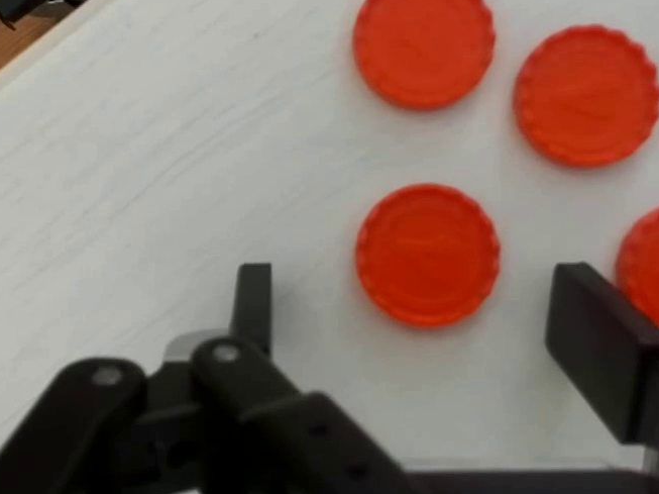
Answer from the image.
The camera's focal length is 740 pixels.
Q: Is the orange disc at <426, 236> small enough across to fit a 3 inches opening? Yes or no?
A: yes
